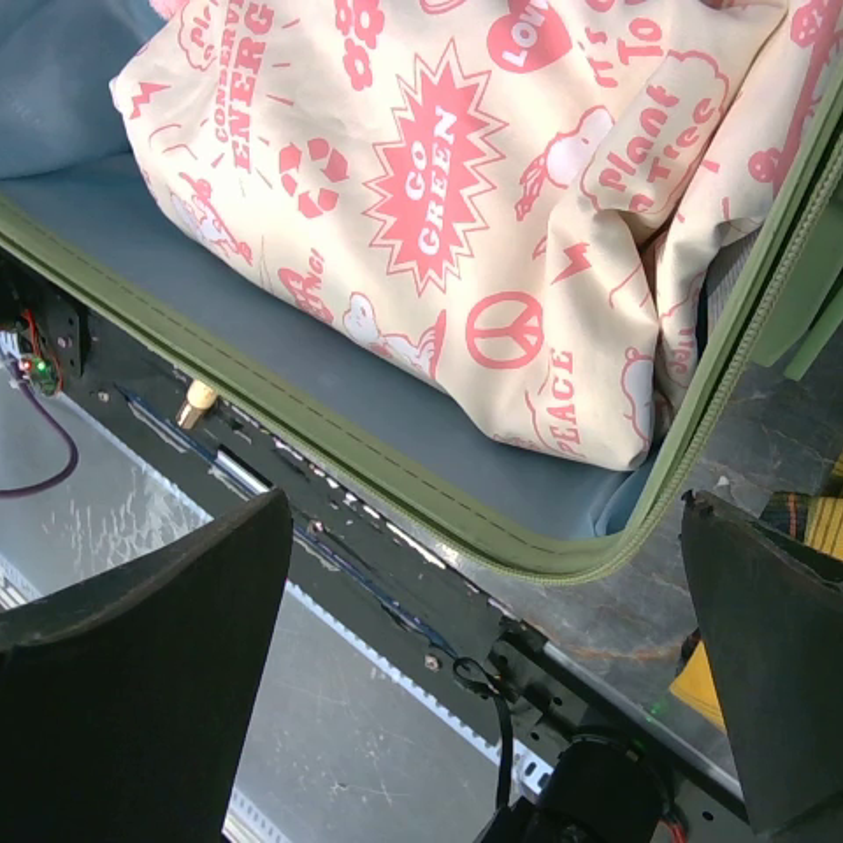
If the camera rolled a half turn around its lens axis, which side of the image would the luggage at pixel (28, 148) be on, left or right?

right

After spinning the image half a turn, is the luggage at pixel (28, 148) on the left-hand side?

no

